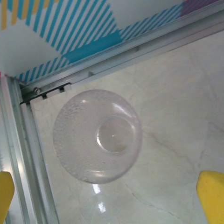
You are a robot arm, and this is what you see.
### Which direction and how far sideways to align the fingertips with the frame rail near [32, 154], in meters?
Relative to the jaws, the side-to-side position of the frame rail near [32, 154] is 0.097 meters to the left.

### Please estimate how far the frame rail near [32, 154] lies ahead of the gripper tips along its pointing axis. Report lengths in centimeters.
The forward distance from the fingertips along the tool axis to the frame rail near [32, 154] is 12.9 centimeters.

